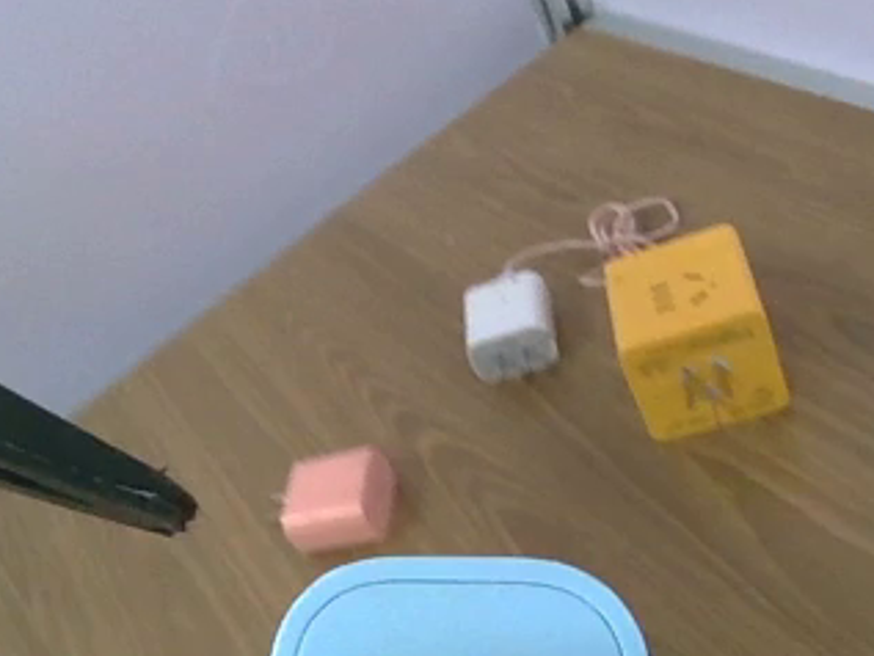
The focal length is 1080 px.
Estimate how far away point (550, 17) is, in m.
0.788
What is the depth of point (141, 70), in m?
0.657
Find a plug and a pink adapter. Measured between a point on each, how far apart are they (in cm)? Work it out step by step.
Plug: at (511, 337), depth ≈ 51.8 cm
Pink adapter: at (340, 497), depth ≈ 48.5 cm
Offset in the image plane ≈ 10.7 cm
Depth offset = 51.8 − 48.5 = 3.3 cm
Total distance = √(offset in the image plane² + depth offset²) = √(10.7² + 3.3²) = 11.2 cm
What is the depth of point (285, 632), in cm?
7.9
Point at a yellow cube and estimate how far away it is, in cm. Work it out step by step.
Location: (687, 312)
Opposite edges: (662, 246), (721, 423)
Apparent size = √((721 − 662)² + (423 − 246)²) = 187 px
Physical size ≈ 7.9 cm
Distance = focal length × physical size / apparent size = 1080 × 7.9 / 187 = 45.6 cm
